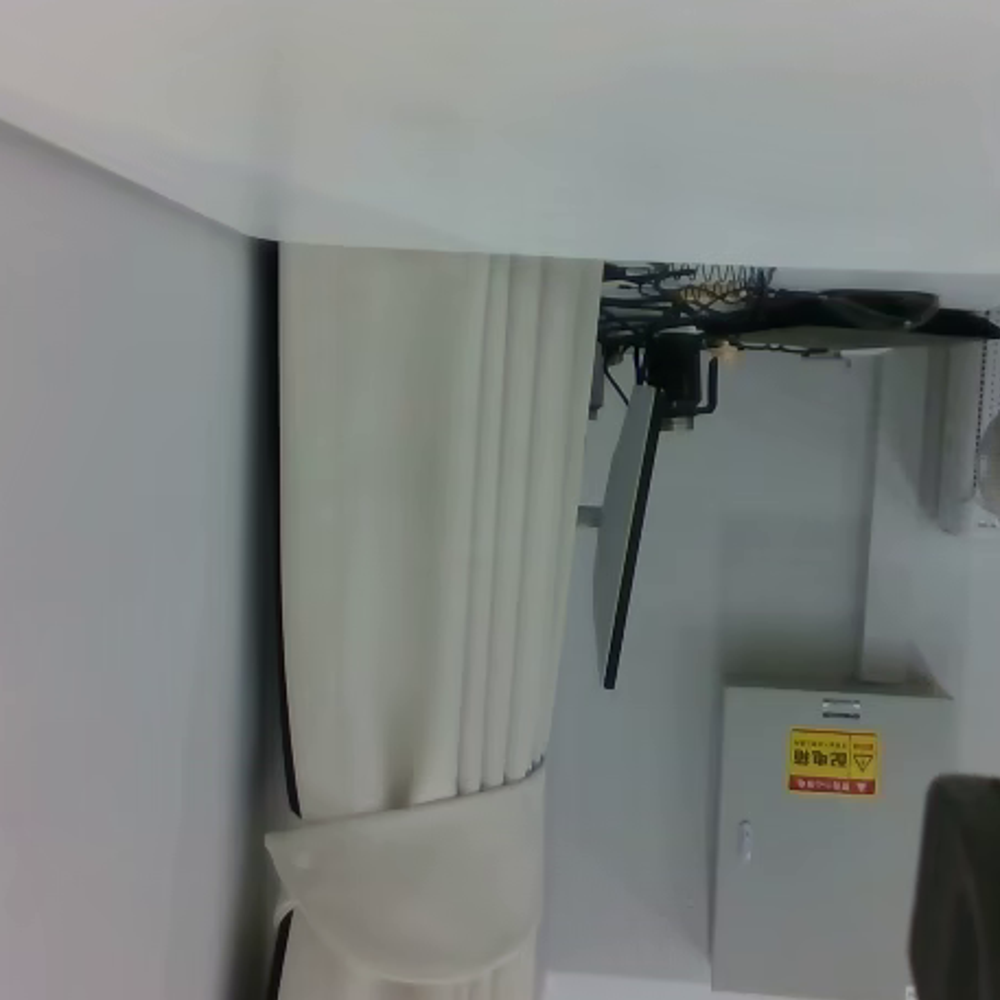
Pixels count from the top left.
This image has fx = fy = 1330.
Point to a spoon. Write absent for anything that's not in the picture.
absent

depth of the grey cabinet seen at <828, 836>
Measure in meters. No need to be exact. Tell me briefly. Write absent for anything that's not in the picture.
About 3.3 m from the camera.

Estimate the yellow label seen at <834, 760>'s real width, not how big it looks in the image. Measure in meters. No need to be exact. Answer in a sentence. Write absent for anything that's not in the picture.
My estimate is 0.2 m.

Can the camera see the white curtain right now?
Yes.

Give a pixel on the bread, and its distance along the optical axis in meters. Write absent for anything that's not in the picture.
absent

